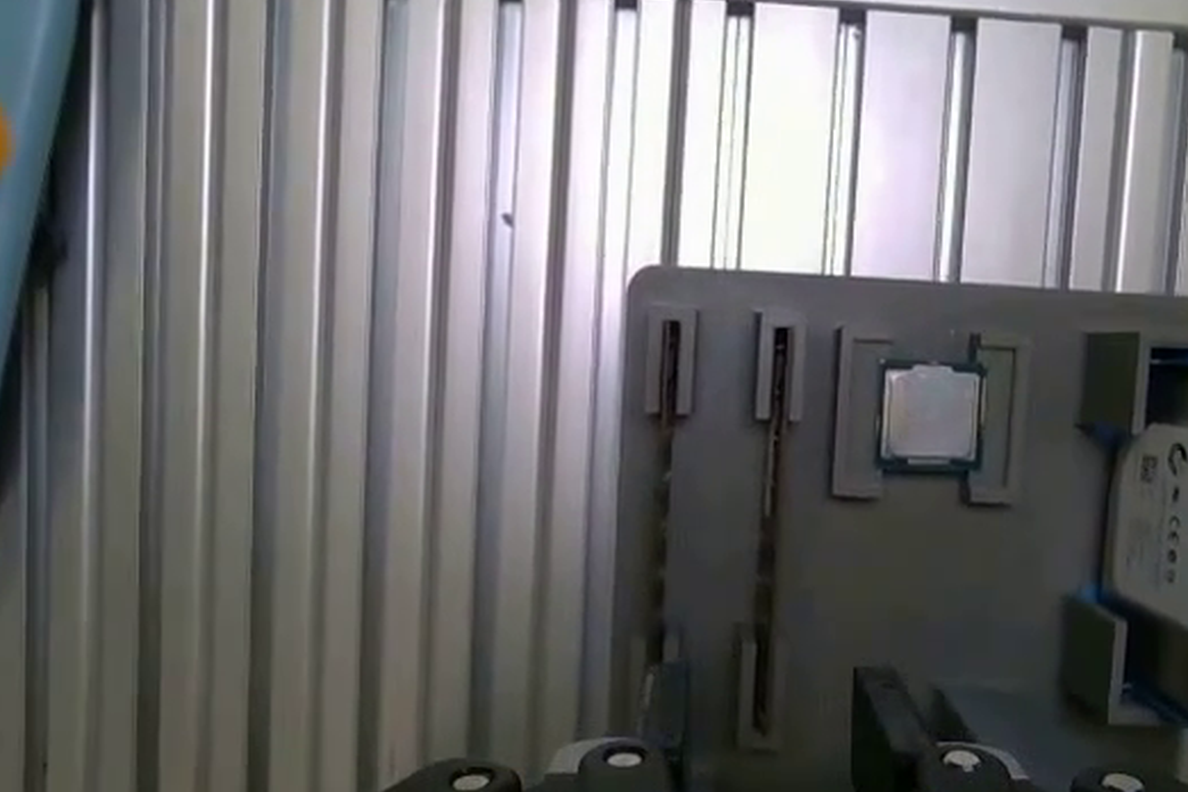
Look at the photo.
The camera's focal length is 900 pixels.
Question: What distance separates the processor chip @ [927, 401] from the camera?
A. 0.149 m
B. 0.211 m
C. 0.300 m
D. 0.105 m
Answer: C

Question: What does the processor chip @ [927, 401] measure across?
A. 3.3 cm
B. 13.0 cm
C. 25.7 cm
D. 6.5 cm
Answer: A

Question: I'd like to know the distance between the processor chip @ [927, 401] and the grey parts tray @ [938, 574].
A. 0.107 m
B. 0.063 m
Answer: B

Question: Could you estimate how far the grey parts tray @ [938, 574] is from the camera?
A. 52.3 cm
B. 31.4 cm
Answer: B

